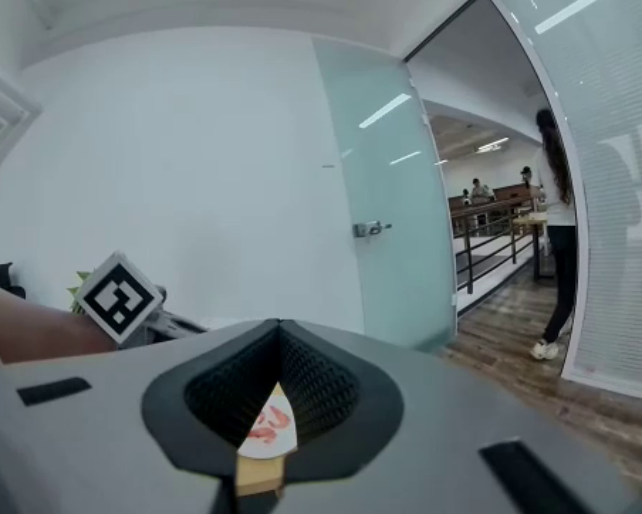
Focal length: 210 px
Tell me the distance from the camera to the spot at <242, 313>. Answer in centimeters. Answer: 105.7 centimetres
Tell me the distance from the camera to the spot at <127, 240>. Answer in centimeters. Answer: 80.3 centimetres
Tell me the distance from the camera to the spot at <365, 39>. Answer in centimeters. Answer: 148.9 centimetres
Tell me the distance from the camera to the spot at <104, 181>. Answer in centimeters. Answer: 71.3 centimetres
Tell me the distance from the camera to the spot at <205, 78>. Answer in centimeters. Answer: 84.5 centimetres
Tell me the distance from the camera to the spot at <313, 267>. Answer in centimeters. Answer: 118.8 centimetres
